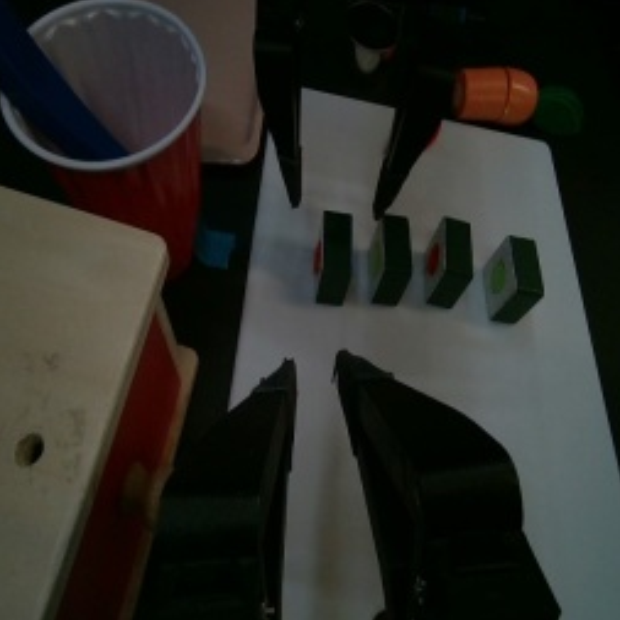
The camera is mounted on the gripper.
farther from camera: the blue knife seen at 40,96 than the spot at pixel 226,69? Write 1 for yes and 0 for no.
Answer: 0
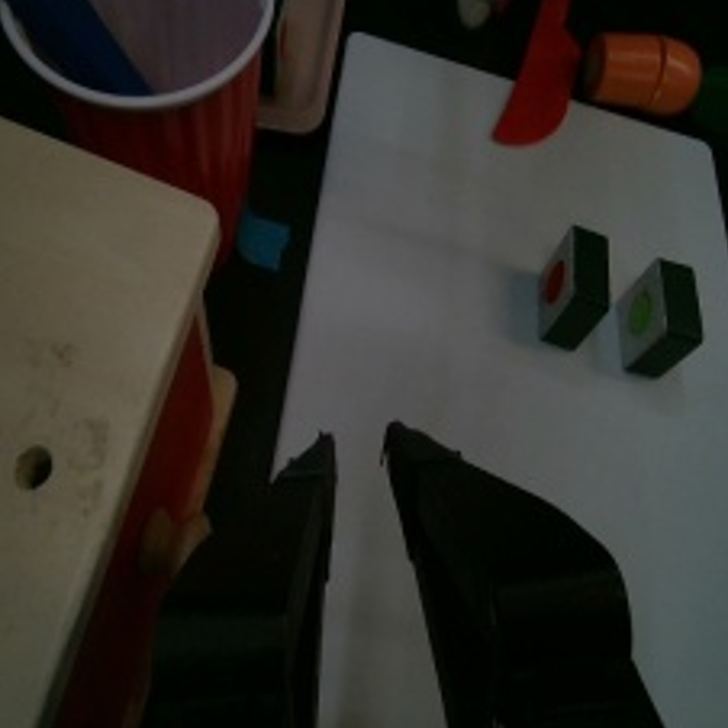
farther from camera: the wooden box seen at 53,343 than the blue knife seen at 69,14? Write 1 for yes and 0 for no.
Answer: 0
